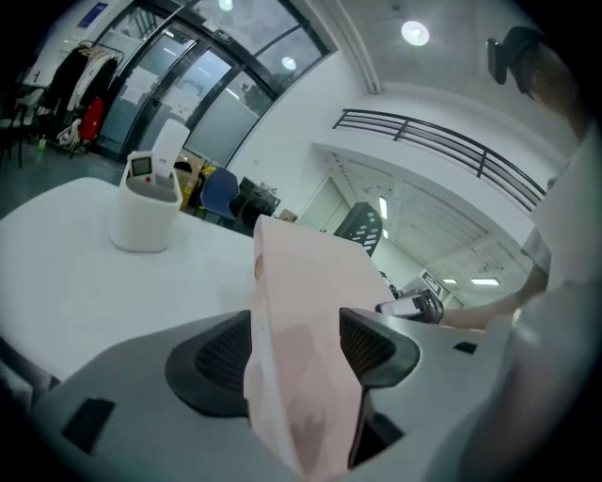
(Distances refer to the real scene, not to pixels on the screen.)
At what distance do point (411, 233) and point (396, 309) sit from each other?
5.158 meters

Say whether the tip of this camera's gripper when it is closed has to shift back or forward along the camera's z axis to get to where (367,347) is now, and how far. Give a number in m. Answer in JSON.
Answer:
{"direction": "back", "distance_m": 0.050}

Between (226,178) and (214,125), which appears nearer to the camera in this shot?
(226,178)

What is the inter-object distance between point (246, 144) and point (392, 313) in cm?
297.3

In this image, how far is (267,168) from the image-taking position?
2.735 m

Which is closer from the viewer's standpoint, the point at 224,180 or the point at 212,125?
the point at 224,180

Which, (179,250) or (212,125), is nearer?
(179,250)

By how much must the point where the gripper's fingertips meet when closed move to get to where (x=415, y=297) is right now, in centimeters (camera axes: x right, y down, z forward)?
(17.9, 3.7, 6.5)

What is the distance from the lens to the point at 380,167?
2.166 m

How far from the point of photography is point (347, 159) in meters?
3.122

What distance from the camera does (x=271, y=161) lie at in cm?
268.6

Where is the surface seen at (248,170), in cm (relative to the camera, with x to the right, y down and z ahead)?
(-93.0, -137.1, 255.0)

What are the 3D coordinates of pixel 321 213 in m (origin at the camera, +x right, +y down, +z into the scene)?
(0.850, -0.930, 4.726)

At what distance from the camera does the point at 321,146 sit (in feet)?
9.426

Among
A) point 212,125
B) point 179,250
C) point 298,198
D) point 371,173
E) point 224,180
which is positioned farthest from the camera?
point 298,198

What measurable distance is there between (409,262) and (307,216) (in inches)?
177.55

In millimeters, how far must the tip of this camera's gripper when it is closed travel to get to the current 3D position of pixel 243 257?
280

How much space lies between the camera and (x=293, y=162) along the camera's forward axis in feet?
9.800

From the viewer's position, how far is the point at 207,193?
1.468 metres

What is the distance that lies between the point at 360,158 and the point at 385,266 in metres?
4.664

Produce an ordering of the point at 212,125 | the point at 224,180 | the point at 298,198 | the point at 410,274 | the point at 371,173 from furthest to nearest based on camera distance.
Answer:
the point at 410,274, the point at 298,198, the point at 371,173, the point at 212,125, the point at 224,180

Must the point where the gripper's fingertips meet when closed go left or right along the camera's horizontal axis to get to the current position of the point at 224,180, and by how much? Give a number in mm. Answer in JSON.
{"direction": "left", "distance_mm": 881}

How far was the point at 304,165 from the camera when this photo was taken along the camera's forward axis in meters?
3.185

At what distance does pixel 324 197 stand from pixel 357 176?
119.9cm

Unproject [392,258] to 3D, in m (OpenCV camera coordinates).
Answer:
(3.972, 0.738, 5.161)

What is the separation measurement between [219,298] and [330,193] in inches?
183.73

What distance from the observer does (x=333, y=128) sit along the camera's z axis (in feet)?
9.385
